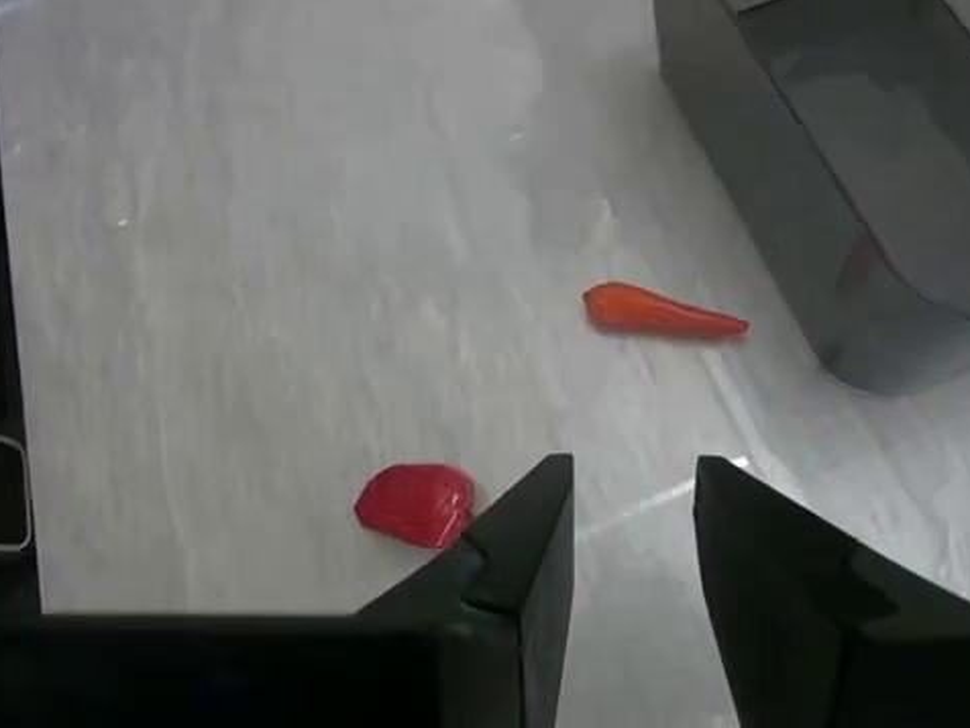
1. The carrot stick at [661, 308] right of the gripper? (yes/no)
yes
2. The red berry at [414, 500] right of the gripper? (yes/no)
no
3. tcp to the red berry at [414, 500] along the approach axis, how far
8.0cm
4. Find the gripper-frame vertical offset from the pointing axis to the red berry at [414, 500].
down 5.4cm
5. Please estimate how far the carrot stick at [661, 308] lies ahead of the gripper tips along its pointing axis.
13.0cm
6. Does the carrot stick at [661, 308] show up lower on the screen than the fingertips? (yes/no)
no
